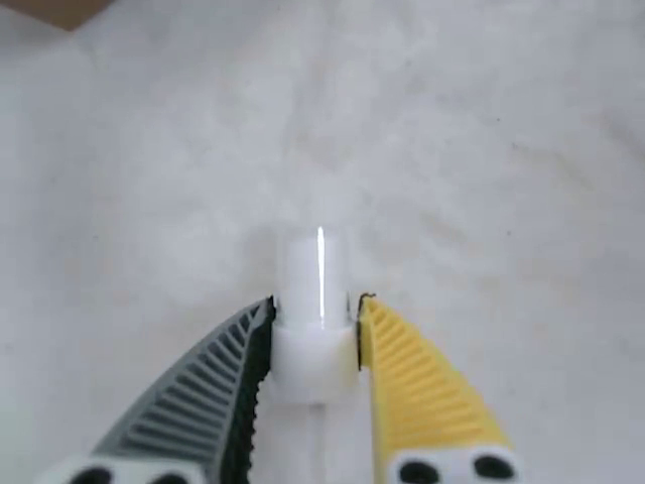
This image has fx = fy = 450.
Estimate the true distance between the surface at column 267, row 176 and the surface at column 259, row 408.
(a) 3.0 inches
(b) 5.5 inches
(a) 3.0 inches
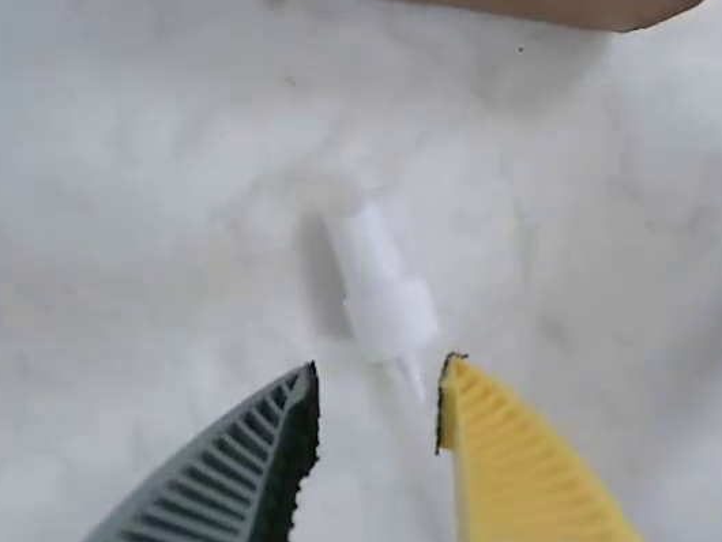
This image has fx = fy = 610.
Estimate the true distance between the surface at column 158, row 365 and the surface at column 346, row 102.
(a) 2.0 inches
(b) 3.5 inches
(b) 3.5 inches
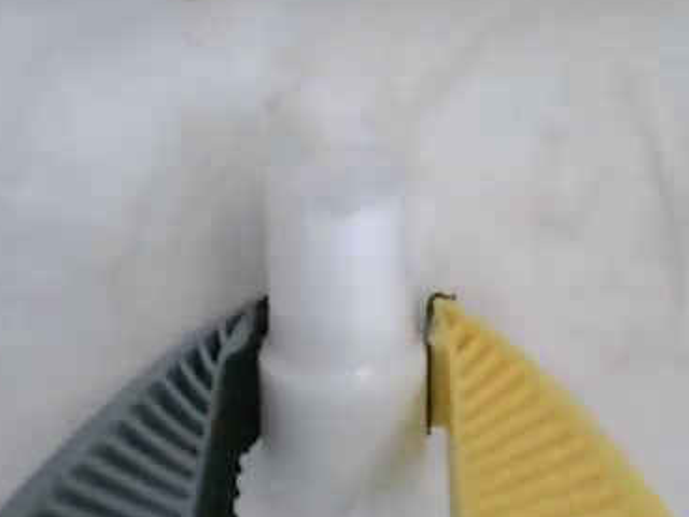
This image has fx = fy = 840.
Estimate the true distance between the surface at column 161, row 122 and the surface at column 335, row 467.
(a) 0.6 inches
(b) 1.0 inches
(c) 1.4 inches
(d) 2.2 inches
(d) 2.2 inches
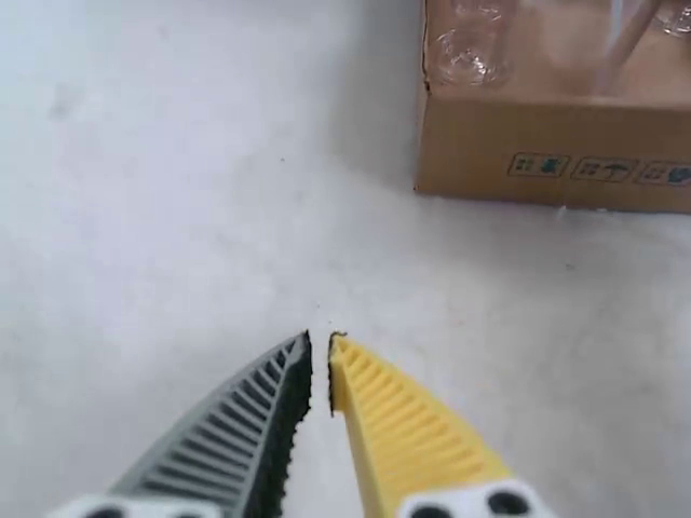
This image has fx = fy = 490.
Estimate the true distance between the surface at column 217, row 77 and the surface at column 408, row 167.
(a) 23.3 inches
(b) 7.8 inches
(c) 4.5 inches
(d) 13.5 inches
(c) 4.5 inches
